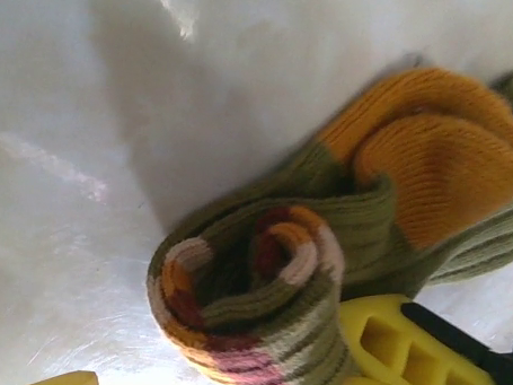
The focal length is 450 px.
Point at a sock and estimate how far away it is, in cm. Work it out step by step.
Location: (432, 137)
Opposite edges: (197, 367), (479, 83)
Span in pixels = √((479 - 197)² + (367 - 83)²) = 400 px
Actual span ≈ 9.0 cm
Distance = focal length × actual span / span in pixels = 450 × 9.0 / 400 = 10.1 cm
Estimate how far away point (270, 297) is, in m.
0.085
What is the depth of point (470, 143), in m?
0.103
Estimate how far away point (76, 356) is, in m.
0.122
